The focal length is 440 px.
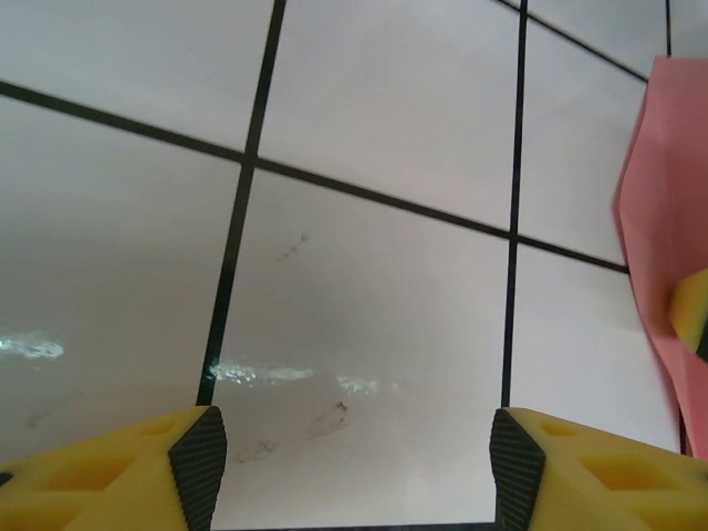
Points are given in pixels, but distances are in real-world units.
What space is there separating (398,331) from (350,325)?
0.055 ft

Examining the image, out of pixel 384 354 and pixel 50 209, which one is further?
pixel 384 354

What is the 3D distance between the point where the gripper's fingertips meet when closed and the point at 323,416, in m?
0.033

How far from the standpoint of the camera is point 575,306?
17.2 cm

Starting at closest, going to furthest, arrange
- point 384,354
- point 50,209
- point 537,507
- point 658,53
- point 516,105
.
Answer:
point 537,507, point 50,209, point 384,354, point 516,105, point 658,53

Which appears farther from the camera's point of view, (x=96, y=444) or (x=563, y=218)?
(x=563, y=218)

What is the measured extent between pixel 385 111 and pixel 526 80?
0.072m

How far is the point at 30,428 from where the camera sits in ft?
0.316

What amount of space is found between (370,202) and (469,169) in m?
0.044

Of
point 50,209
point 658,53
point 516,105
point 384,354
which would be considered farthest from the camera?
point 658,53

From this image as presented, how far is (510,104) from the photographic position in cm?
17.3

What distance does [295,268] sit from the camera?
0.417 ft

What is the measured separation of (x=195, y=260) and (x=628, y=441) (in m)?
0.103

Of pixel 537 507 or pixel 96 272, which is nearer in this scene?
pixel 537 507

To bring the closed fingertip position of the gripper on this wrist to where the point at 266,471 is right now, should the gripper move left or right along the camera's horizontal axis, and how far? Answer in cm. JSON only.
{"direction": "left", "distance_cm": 2.4}

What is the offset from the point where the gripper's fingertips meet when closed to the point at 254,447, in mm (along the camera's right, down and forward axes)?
(-27, 13, 22)

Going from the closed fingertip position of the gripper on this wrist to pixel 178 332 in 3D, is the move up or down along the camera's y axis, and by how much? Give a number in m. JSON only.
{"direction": "up", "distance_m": 0.018}

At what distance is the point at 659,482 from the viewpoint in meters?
0.064

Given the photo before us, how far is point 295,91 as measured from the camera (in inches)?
5.32

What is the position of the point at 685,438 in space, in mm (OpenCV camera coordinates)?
(145, 74, 188)

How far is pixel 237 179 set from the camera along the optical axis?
0.124 meters

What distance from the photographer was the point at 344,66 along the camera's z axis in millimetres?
144

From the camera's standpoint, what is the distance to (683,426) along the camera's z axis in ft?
0.618

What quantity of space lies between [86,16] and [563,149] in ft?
0.568

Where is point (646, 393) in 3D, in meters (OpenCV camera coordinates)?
(0.124, 0.053, 0.182)

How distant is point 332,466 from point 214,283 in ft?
0.199

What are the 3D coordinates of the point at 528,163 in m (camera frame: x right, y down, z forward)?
(0.070, -0.042, 0.172)
